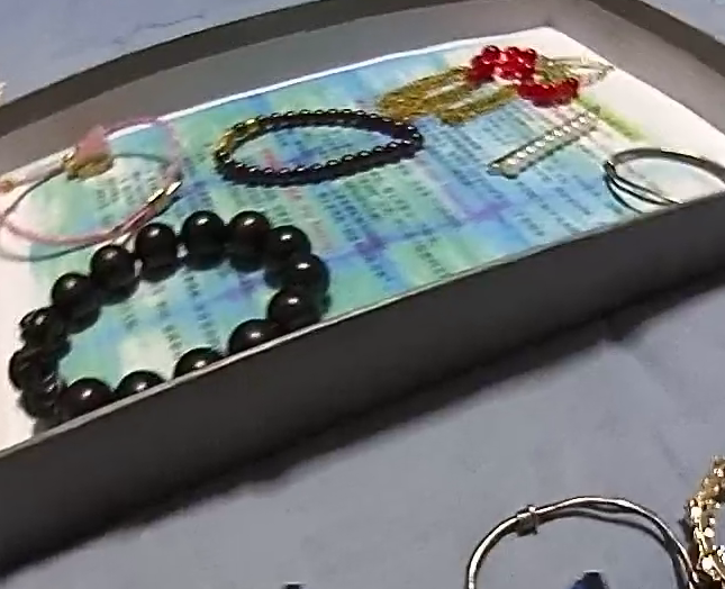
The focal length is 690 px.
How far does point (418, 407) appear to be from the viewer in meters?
0.157

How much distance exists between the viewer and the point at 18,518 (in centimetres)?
12.8

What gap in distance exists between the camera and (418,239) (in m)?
0.208

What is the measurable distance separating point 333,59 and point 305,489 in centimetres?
21.7

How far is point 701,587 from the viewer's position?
4.54 inches

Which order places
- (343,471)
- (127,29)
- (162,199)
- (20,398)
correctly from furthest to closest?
(127,29)
(162,199)
(20,398)
(343,471)

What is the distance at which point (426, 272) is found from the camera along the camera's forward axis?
197 mm

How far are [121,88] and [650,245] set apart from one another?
0.216 m

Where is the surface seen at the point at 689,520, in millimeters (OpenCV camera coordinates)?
(68, 45, 127)

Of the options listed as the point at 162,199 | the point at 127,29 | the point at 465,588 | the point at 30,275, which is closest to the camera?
the point at 465,588

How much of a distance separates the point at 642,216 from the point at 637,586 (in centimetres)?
8.5

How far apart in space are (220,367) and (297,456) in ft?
0.104

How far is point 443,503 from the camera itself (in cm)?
13.9

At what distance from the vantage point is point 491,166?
23.4 centimetres

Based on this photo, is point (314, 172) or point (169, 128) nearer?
point (314, 172)

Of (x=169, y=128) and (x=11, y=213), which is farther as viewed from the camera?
(x=169, y=128)

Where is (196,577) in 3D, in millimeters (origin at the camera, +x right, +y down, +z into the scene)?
(-35, 56, 129)

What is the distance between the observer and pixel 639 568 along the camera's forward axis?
124mm

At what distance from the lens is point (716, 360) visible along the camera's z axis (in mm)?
161

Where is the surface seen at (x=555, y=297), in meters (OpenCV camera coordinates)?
(0.046, 0.000, 0.160)

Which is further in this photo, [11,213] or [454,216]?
[11,213]

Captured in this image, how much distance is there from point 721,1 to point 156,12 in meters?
0.372

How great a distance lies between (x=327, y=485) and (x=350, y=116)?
16.3 centimetres
